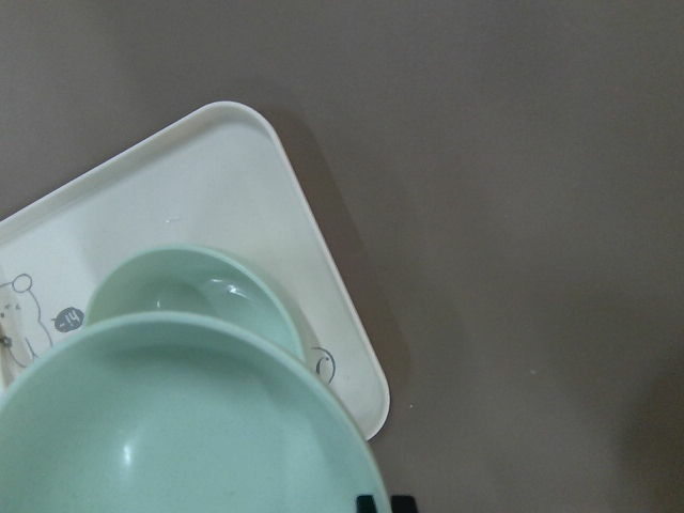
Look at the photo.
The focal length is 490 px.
Point (89, 173) or point (494, 205), farther from camera? Use a full sentence. For point (89, 173) versus point (494, 205), the deeper object is point (89, 173).
How far back from the lens is point (111, 58)? No need to be exact. Use a full sentence. Point (111, 58) has a depth from the camera of 305 mm.
What's the distance from my viewpoint to point (245, 232)? No need to be exact. Use a full sentence. Along the camera's viewing axis, point (245, 232) is 302 mm out.
Report the depth value at point (148, 234). No need to be exact. Use a full sentence. In camera coordinates, point (148, 234) has a depth of 320 mm.
Point (93, 169) is how far from the camera? No need to be exact. Use a full sentence. Relative to the camera, point (93, 169) sits at a depth of 314 mm.
Give the 3D distance separating point (494, 205) and point (148, 234). No need to be exact. Use a full sentence. The actual distance between point (494, 205) and point (148, 234) is close to 215 mm.
